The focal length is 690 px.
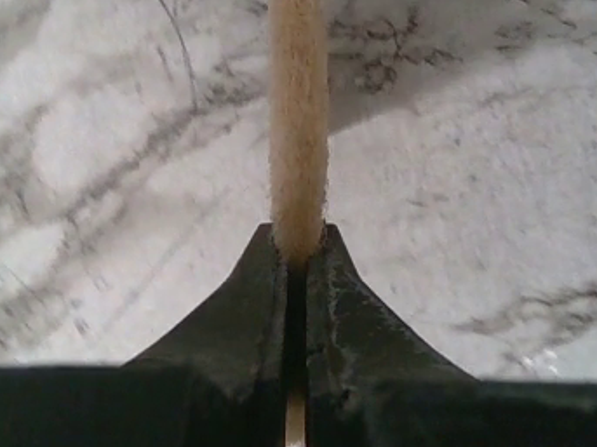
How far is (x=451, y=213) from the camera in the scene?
26.1 centimetres

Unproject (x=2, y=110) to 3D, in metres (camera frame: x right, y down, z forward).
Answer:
(-0.141, -0.054, 0.324)

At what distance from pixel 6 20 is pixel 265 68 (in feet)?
0.451

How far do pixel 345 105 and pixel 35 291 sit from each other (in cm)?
16.7

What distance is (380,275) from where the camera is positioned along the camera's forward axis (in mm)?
270

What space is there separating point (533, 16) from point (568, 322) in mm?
114

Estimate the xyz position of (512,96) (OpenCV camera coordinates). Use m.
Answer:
(0.081, -0.048, 0.253)

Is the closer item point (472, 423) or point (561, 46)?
point (472, 423)

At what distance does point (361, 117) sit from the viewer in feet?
0.888

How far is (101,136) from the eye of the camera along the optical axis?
12.10 inches

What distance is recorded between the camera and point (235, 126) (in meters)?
0.287

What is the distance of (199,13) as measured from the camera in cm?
29.1

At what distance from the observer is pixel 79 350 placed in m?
0.313

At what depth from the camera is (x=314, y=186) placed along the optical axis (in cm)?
11.5

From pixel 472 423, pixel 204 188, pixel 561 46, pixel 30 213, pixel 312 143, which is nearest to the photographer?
pixel 472 423

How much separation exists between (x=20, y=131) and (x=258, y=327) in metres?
0.269

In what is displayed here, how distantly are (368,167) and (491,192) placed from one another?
48 mm

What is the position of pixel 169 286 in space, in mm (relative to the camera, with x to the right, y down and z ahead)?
(-55, 26, 299)

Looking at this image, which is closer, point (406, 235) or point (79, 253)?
point (406, 235)

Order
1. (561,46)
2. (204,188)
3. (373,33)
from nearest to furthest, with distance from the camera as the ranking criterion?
(561,46)
(373,33)
(204,188)

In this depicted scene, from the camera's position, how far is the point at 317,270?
11.2 cm

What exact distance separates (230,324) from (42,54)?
0.268 meters

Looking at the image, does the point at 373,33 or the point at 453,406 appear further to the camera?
the point at 373,33
